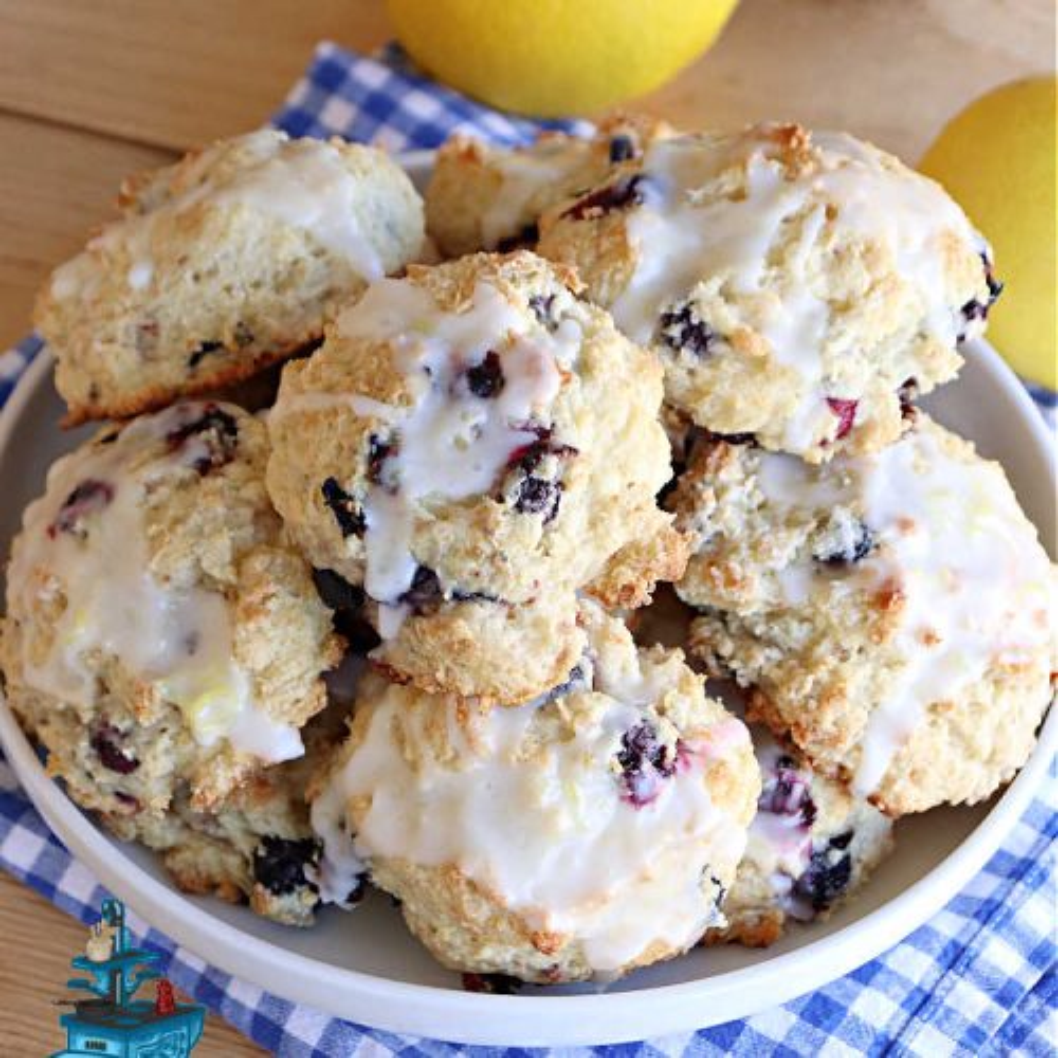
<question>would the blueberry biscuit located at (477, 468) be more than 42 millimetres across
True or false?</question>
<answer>True</answer>
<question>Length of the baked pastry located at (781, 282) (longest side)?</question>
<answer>About 77 millimetres</answer>
